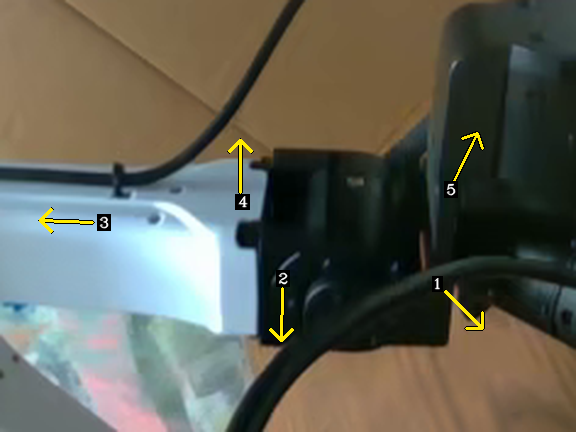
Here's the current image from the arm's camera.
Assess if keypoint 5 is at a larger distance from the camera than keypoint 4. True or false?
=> False
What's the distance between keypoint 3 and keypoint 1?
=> Approximately 0.427 m
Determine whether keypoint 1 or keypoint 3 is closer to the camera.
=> Keypoint 3
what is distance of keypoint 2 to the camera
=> Approximately 0.311 m
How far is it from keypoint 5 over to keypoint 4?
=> Approximately 0.726 m
